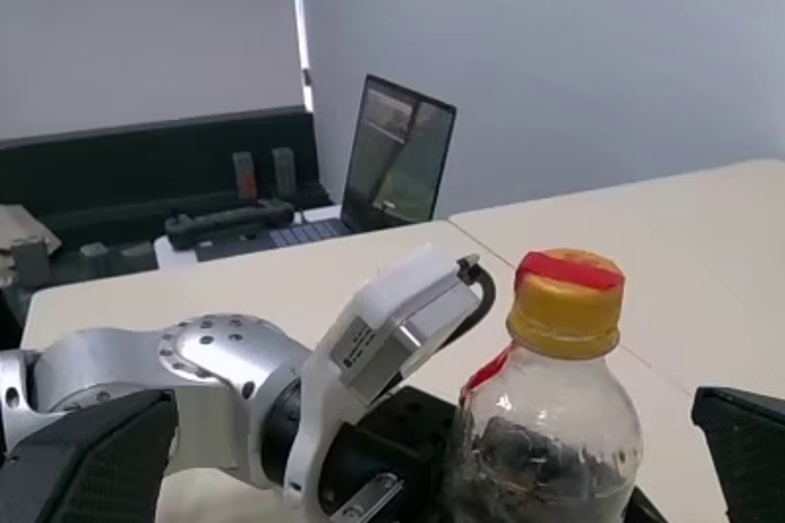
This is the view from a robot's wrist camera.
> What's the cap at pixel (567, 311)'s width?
roughly 29 millimeters
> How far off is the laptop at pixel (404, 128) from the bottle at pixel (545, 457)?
It's about 774 millimeters.
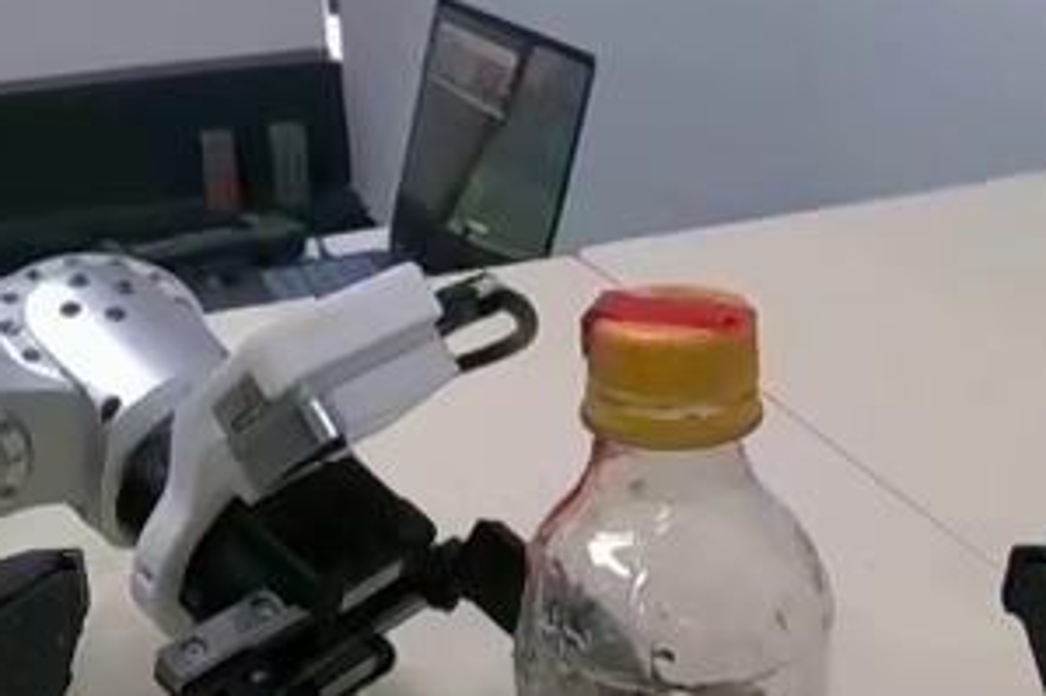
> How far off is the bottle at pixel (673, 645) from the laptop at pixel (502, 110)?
It's about 734 millimeters.
